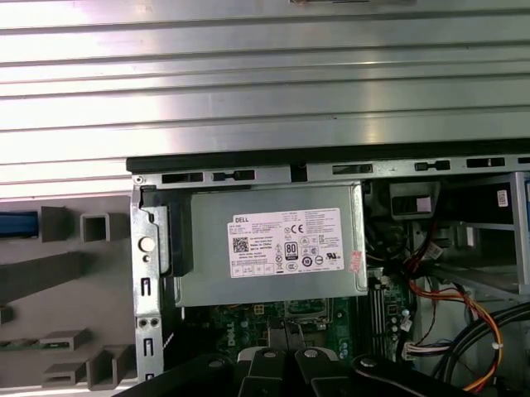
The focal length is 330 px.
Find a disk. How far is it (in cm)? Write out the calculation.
Pixel: (17, 224)
Opposite edges: (19, 212), (19, 236)
Size in the image = 236 - 212 = 24 px
Real size ≈ 2.4 cm
Depth = focal length × real size / size in the image = 330 × 2.4 / 24 = 33.0 cm
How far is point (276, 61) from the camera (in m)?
0.385
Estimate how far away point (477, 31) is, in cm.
39.2
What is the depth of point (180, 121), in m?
0.382
